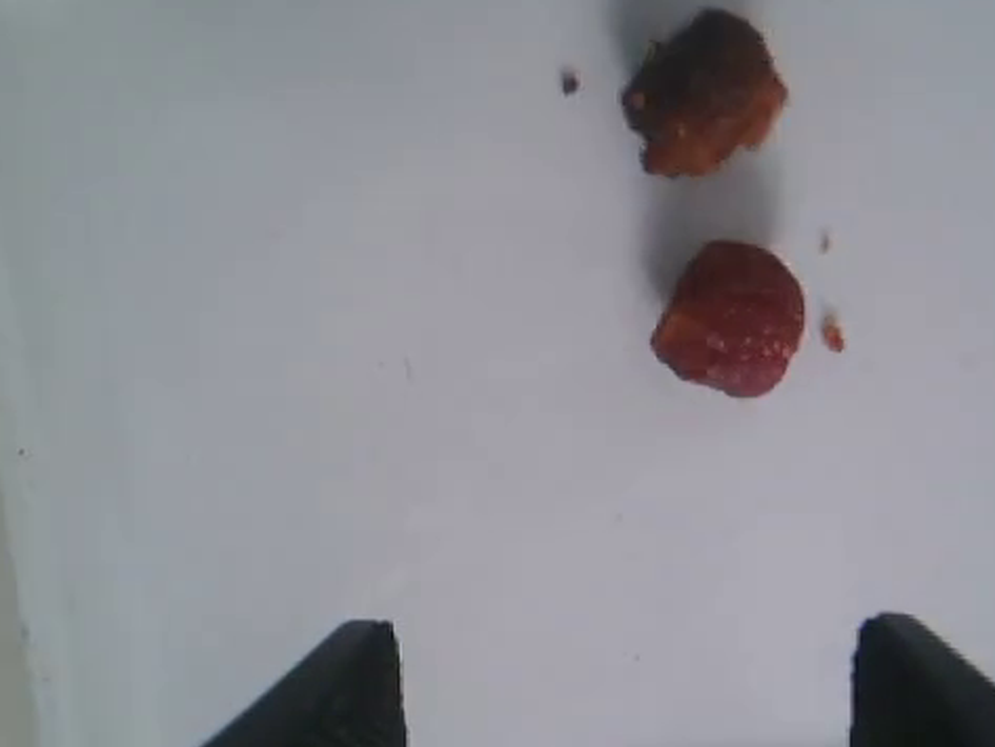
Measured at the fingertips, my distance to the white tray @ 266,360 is 11 cm.
